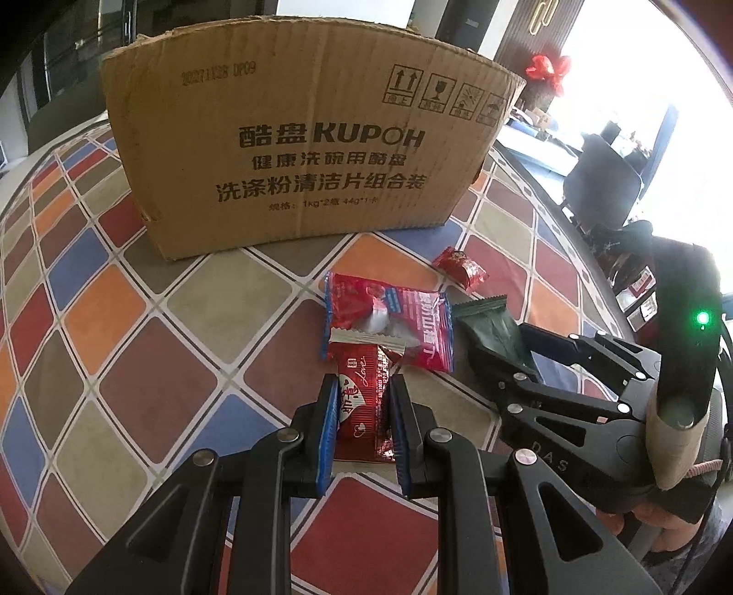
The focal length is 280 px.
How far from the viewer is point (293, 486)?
6.3cm

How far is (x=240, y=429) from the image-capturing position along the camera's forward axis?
127 mm

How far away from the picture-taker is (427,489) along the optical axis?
0.06 meters

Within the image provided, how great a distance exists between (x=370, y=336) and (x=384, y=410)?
3.2cm

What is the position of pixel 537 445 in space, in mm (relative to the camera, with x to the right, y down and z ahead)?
(72, 56, 92)

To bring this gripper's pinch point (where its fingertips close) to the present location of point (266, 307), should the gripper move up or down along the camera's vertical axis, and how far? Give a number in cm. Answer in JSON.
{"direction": "up", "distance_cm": 3.7}

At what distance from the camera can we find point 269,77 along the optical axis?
0.08 metres

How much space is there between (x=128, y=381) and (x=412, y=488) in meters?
0.16

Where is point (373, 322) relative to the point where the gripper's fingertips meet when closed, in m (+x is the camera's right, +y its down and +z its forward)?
(0.006, -0.028, 0.025)

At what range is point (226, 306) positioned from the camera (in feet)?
0.52

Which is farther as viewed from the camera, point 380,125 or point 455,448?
point 380,125

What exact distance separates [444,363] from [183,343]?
0.508 feet

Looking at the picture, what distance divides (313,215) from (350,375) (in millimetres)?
112

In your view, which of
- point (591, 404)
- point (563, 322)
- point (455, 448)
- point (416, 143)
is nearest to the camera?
point (455, 448)

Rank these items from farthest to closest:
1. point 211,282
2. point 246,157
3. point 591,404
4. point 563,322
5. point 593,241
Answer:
point 593,241 > point 563,322 > point 211,282 > point 246,157 > point 591,404

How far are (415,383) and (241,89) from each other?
0.582 ft

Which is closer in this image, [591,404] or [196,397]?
[591,404]

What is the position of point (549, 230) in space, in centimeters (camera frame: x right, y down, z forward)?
(23.4, -10.2, 28.9)

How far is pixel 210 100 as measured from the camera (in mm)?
82

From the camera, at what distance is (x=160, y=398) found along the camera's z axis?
4.82 inches

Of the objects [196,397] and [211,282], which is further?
[211,282]

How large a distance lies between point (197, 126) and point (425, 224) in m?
0.18

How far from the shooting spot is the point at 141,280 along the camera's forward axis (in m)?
0.15

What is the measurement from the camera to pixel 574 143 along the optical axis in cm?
207.5

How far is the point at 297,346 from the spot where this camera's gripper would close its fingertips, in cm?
4.8

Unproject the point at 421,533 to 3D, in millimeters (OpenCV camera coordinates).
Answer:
(31, 119, 114)

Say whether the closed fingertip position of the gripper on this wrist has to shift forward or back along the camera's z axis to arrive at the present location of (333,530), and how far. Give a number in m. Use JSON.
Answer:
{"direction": "back", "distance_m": 0.020}
